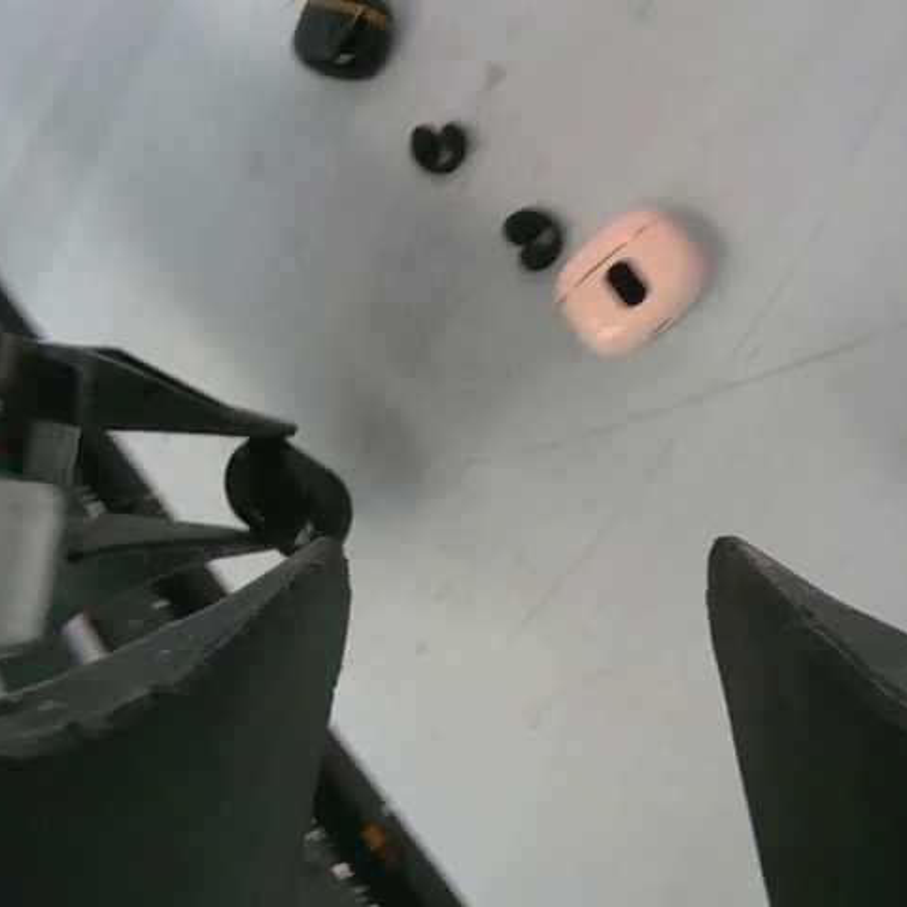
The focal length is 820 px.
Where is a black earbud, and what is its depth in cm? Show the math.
Location: (535, 231)
Opposite edges: (521, 210), (551, 263)
Apparent size = √((551 − 521)² + (263 − 210)²) = 61 px
True size ≈ 2.5 cm
Depth = focal length × true size / apparent size = 820 × 2.5 / 61 = 33.6 cm
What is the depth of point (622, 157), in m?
0.330
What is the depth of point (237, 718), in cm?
9.3
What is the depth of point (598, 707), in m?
0.299
